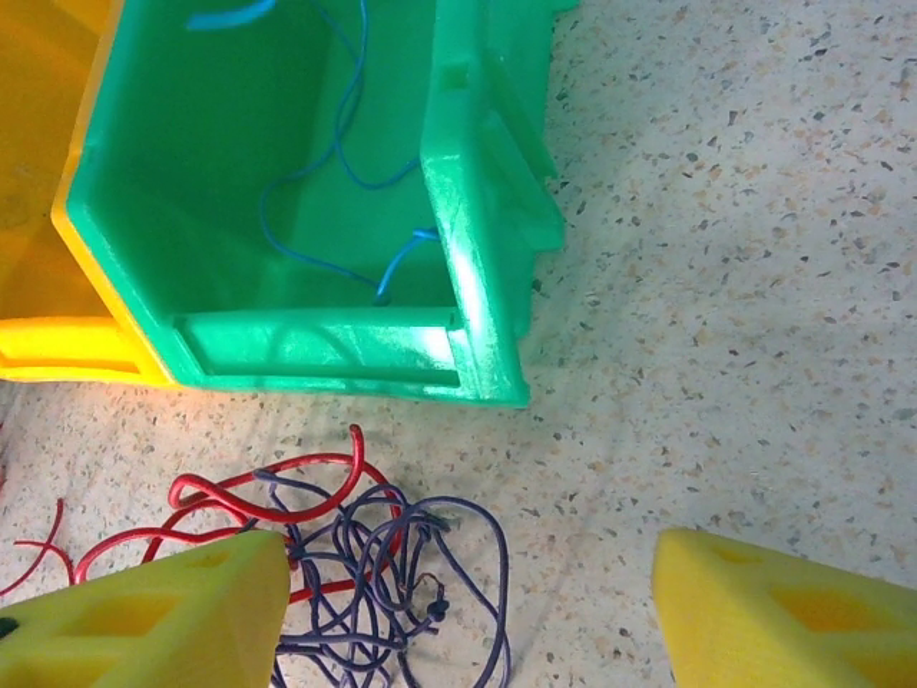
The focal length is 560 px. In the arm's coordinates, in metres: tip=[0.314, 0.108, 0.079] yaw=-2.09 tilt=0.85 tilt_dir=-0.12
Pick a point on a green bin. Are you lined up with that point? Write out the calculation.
Green bin: at (480, 215)
Going straight down, the gripper lands at: (571, 545)
Gap right in the image ~ 0.002 m
Gap up in the image ~ 0.065 m
Image right, in the arm's axes = (cos(yaw), sin(yaw)) = (cos(-2.09), sin(-2.09)) = (-0.496, -0.868)
Image up, in the arm's axes = (-sin(yaw), cos(yaw)) = (0.868, -0.496)
Move = gap right * image right + gap up * image up = 0.002 * (-0.496, -0.868) + 0.065 * (0.868, -0.496) = (0.055, -0.034) m
Goal = tip + move = (0.314, 0.108) + (0.055, -0.034) = (0.369, 0.074) m
Distance to move = sqrt(0.055**2 + (-0.034)**2) = 0.065 m
Lined up (within 0.02 m)? 0.065 >= 0.02, so no
